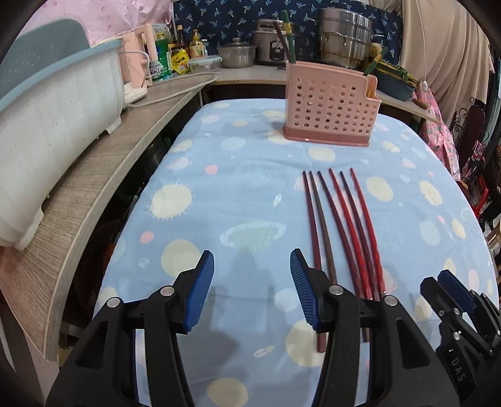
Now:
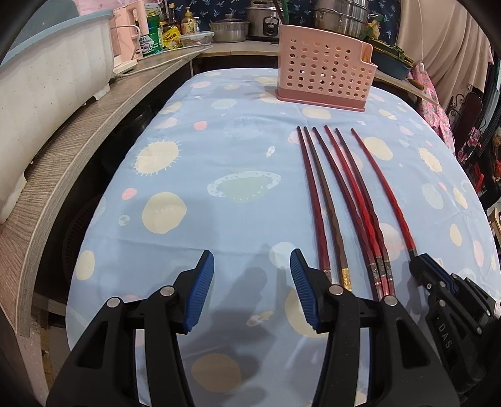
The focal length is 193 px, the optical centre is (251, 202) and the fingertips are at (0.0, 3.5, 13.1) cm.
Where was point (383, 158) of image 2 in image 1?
[384, 199]
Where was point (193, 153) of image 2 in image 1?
[206, 200]
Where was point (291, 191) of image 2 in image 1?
[295, 241]
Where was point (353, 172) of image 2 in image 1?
[353, 217]
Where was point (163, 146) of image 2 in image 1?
[177, 190]
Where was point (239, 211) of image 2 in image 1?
[248, 260]
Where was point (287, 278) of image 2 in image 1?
[288, 319]
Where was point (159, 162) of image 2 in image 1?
[173, 206]
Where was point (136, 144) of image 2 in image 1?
[150, 184]
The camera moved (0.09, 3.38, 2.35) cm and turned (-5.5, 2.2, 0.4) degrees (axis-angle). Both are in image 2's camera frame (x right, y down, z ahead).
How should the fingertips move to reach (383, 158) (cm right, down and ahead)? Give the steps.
Match in image 1: (384, 199)
Lens distortion: too large to triangulate
Estimated depth: about 22.6 cm
Right of the camera: about 19.2 cm
Down from the camera: about -6.5 cm
Offset = (right, down, depth) - fingertips = (19.2, -6.5, 22.6) - (0.0, 3.5, 13.1) = (19.2, -10.0, 9.5) cm
Between the fingers? no
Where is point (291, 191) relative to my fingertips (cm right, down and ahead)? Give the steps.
Match in image 1: (295, 241)
Lens distortion: small
With the camera's turn undone = (295, 241) rotated by (5.5, -2.2, -0.4) degrees = (287, 222)
Disparity in y = 222 - 191 = 31 px
Pixels from centre = 222 - 202 = 20 px
Depth = (focal length * move down - pixels from centre * move ahead) / disparity = (193 * 3.38 - 20 * 2.35) / 31 = (652.34 - 47) / 31 = 605.34 / 31 = 19.5 cm
Right of the camera = (x - centre x) * depth / focal length = (291 - 251) * 19.5 / 193 = 4.0 cm
Down from the camera = (y - centre y) * depth / focal length = (191 - 202) * 19.5 / 193 = -1.1 cm
Offset = (right, down, depth) - fingertips = (4.0, -1.1, 19.5) - (0.0, 3.5, 13.1) = (4.0, -4.6, 6.4) cm
Between the fingers? no
